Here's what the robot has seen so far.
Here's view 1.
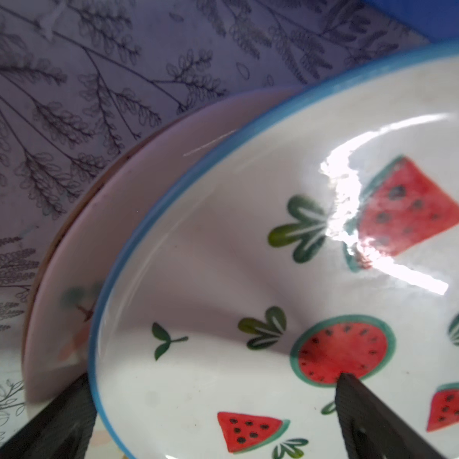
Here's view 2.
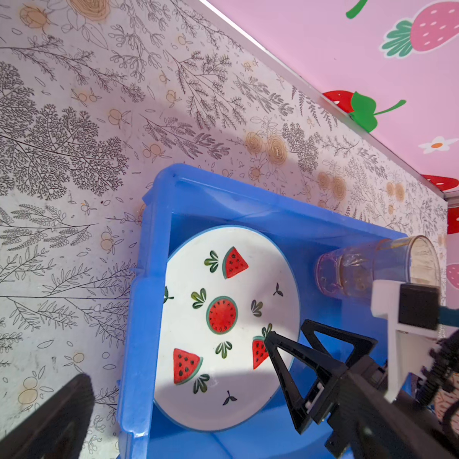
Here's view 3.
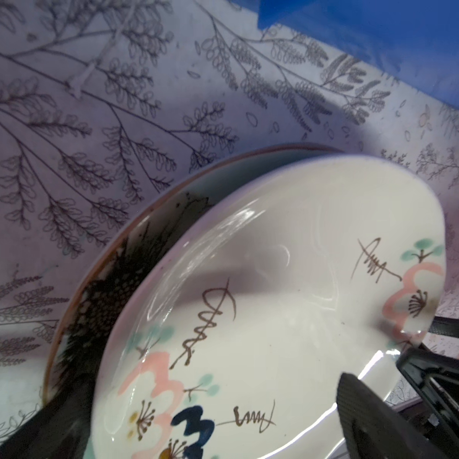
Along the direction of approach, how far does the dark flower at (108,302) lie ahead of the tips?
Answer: 11 mm
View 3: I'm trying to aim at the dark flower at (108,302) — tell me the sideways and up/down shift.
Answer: Left: 38 mm / up: 29 mm
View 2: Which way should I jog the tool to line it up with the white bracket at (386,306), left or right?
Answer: Right
